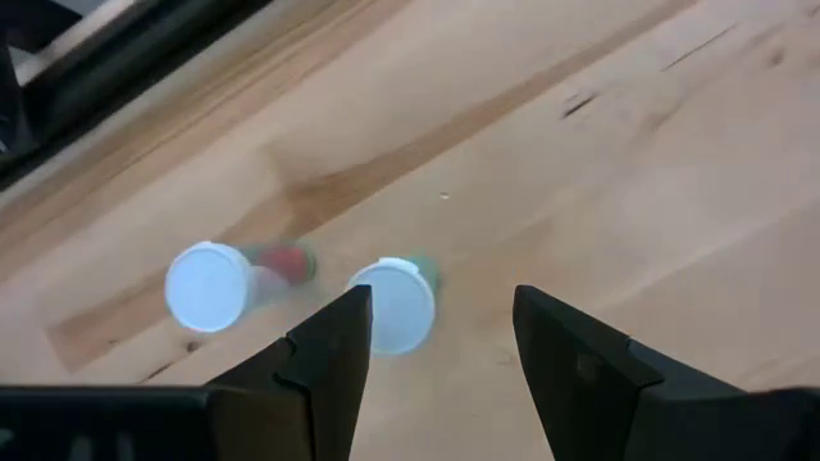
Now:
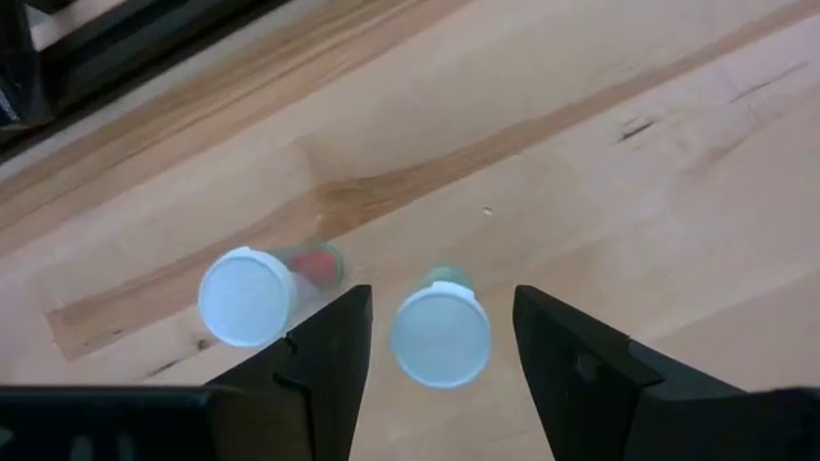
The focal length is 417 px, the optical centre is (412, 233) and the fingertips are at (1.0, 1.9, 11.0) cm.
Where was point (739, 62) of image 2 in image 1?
[671, 31]
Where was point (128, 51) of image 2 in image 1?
[104, 78]
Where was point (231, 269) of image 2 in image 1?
[193, 261]
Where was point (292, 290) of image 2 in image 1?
[252, 278]
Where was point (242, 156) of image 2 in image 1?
[216, 165]
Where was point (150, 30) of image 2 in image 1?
[122, 56]
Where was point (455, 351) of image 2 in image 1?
[397, 319]
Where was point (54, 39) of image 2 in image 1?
[36, 74]
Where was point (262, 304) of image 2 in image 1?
[222, 292]
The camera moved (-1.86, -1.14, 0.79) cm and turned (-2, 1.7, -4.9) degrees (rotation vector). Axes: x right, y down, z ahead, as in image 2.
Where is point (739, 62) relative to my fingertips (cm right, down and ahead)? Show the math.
Match in image 1: (671, 31)
Lens distortion: small
Without the rotation = (671, 31) rotated by (2, -1.7, 4.9) degrees = (675, 39)
Parallax in x = 675 - 739 = -64 px
Pixels from centre = 675 - 412 = 263 px
Depth = (focal length * move right - pixels from centre * move ahead) / parallax = (417 * (-1.86) - 263 * 0.79) / (-64) = (-775.62 - 207.77) / (-64) = -983.39 / (-64) = 15.4 cm
Right of the camera ~ 12.3 cm
Down from the camera ~ -6.4 cm
Offset = (right, down, depth) - fingertips = (12.3, -6.4, 15.4) - (1.0, 1.9, 11.0) = (11.3, -8.3, 4.4) cm
Between the fingers? no
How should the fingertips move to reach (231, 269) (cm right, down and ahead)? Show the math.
Match in image 1: (193, 261)
Lens distortion: small
Without the rotation = (193, 261) rotated by (2, -1.7, 4.9) degrees = (176, 227)
Parallax in x = 176 - 231 = -55 px
Pixels from centre = 176 - 412 = -236 px
Depth = (focal length * move right - pixels from centre * move ahead) / parallax = (417 * (-1.86) - (-236) * 0.79) / (-55) = (-775.62 - (-186.44)) / (-55) = -589.18 / (-55) = 10.7 cm
Right of the camera = (x - centre x) * depth / focal length = (231 - 412) * 10.7 / 417 = -4.6 cm
Down from the camera = (y - centre y) * depth / focal length = (269 - 233) * 10.7 / 417 = 0.9 cm
Offset = (right, down, depth) - fingertips = (-4.6, 0.9, 10.7) - (1.0, 1.9, 11.0) = (-5.6, -1.0, -0.3) cm
Between the fingers? no
